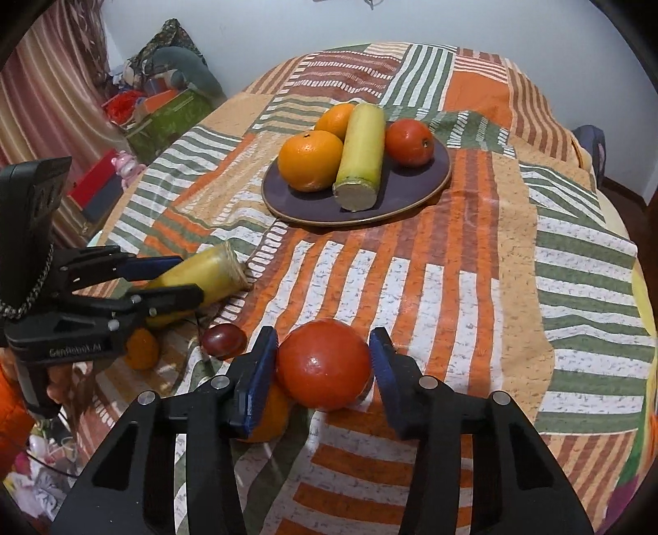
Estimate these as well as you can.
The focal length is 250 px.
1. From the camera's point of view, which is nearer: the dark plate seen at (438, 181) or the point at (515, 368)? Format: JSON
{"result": "point at (515, 368)"}
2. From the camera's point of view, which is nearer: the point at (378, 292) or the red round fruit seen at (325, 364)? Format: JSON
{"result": "red round fruit seen at (325, 364)"}
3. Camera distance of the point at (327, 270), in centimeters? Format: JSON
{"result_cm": 16.8}
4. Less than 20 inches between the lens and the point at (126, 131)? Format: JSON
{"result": false}
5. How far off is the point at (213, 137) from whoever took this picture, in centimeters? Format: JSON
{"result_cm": 36.8}
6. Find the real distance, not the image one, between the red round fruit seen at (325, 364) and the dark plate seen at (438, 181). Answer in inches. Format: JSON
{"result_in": 6.9}
